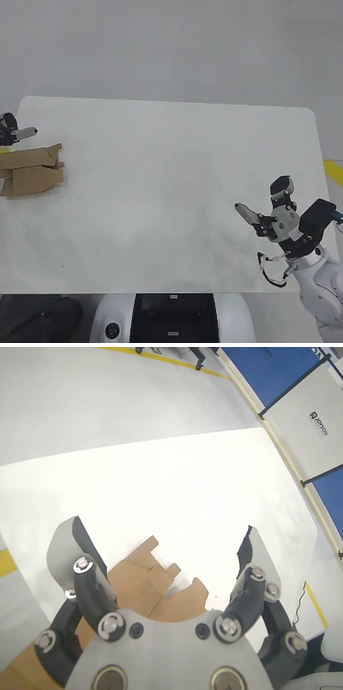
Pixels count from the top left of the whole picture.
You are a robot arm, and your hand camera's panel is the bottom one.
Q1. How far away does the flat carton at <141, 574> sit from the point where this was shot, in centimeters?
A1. About 21.7 cm

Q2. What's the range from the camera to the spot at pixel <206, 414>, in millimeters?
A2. About 1769 mm

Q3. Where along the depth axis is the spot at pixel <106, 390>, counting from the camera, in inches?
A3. About 45.0 in

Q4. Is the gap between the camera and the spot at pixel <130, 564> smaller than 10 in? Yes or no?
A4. Yes

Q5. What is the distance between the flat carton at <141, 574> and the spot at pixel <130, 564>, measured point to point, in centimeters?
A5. About 2.1 cm

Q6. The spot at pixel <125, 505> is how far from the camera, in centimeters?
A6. About 25.6 cm

